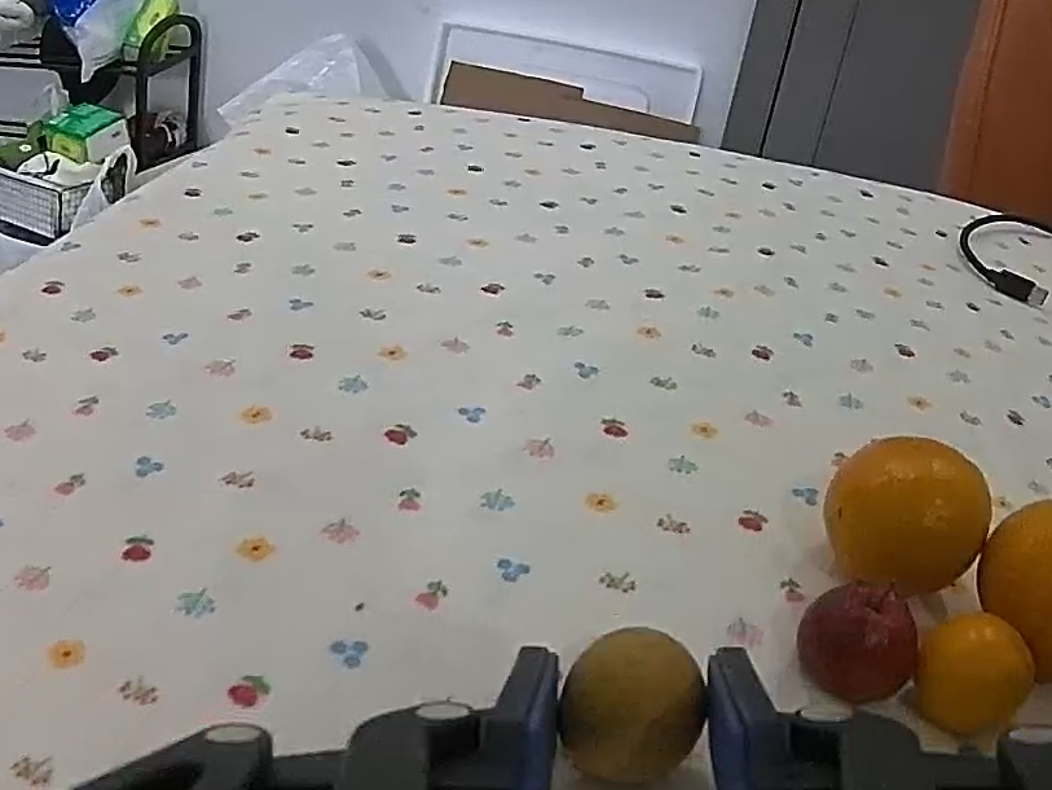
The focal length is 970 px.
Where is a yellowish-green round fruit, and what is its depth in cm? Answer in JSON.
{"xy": [634, 705], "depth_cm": 14.3}
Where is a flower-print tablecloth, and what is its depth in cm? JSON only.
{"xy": [259, 421], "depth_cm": 22.8}
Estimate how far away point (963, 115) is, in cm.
55.5
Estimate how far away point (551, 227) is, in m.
0.364
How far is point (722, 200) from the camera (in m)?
0.426
